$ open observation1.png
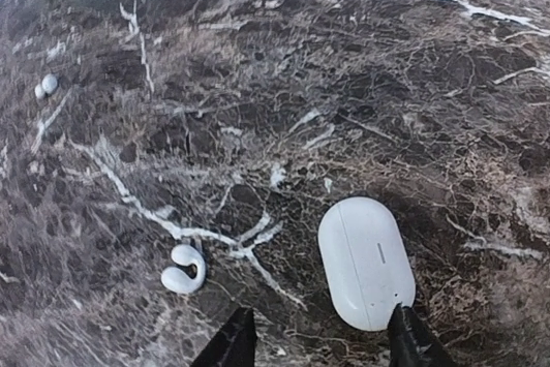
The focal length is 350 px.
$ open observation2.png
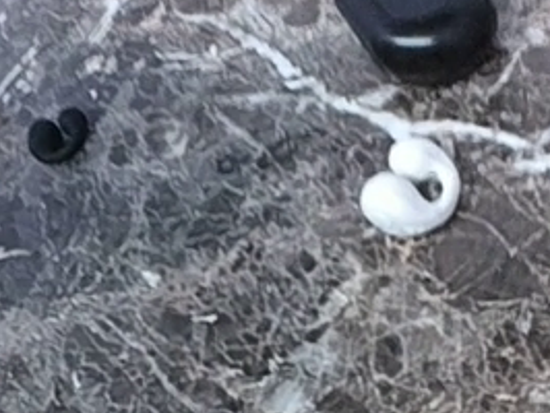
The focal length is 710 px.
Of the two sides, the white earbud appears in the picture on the right.
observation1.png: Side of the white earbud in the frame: left.
